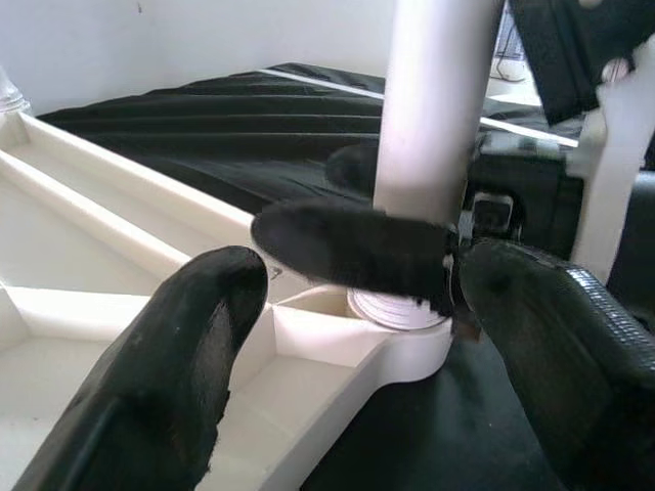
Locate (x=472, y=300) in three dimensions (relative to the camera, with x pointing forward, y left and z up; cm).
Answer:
(9.9, -3.3, -1.4)

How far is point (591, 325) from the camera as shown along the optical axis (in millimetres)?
62

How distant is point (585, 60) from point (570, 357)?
7.3 cm

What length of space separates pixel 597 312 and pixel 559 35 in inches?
2.77

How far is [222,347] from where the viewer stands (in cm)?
7.3

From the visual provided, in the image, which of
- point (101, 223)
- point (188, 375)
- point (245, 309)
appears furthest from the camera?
point (101, 223)

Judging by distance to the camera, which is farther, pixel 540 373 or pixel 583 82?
pixel 583 82

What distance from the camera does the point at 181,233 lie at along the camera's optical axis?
0.862ft

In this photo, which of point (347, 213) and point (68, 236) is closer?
point (347, 213)

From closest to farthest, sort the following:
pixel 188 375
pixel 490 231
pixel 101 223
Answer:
1. pixel 188 375
2. pixel 490 231
3. pixel 101 223

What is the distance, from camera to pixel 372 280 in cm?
14.6

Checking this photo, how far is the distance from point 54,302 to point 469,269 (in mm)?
181

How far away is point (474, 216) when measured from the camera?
0.136 metres

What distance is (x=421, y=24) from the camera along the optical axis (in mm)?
136

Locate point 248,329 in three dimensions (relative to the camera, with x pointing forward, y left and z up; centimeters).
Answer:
(9.1, 1.9, -1.9)

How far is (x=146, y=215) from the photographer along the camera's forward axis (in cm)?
27.7

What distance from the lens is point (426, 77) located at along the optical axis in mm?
142

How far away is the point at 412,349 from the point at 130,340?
5.65 inches

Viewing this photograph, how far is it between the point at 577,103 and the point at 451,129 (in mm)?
49

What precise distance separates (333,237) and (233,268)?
0.202 ft

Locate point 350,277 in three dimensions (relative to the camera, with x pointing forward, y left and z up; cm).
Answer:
(14.6, -0.6, -1.2)

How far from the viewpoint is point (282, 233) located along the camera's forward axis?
14.4 cm

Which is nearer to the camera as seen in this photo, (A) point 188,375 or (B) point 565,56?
(A) point 188,375
